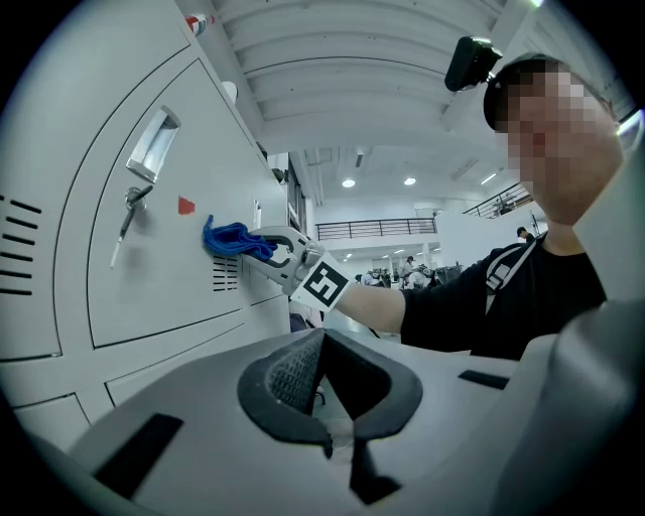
### Along the viewing direction, how far away is pixel x=195, y=246?
Around 18 centimeters.

### I want the one farther from the camera, pixel x=363, y=220 or pixel x=235, y=346.
Pixel x=363, y=220.

### Would you say pixel x=393, y=245 is behind pixel x=425, y=161, depth-wise, from the camera's view?
Yes.

### Tell me the distance from the viewpoint to pixel x=342, y=290.
Around 22 centimeters.

### From the camera's point of view, is pixel x=456, y=268 more than 200 centimeters away?
Yes.

